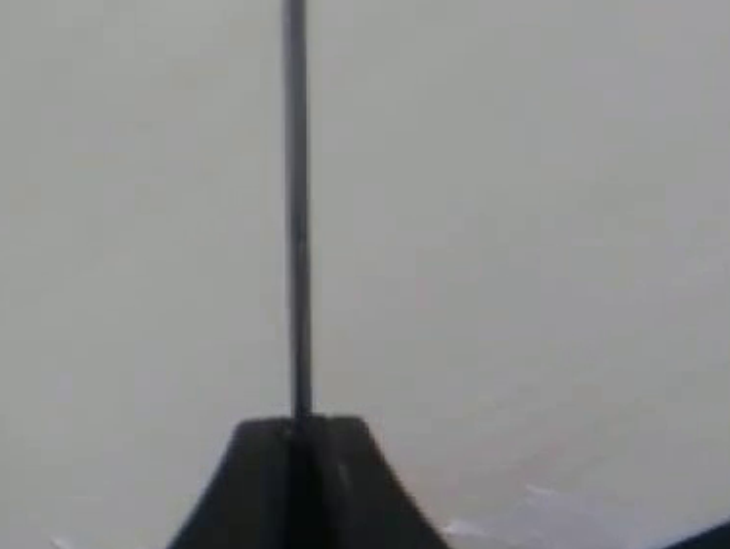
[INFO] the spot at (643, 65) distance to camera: 20.6 centimeters.
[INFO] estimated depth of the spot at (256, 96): 21.9 centimeters.
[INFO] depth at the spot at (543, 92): 21.1 centimeters.
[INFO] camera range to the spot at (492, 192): 22.2 centimeters.
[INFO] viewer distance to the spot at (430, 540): 8.8 centimeters.
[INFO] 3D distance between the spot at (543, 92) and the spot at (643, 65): 2.1 centimeters.
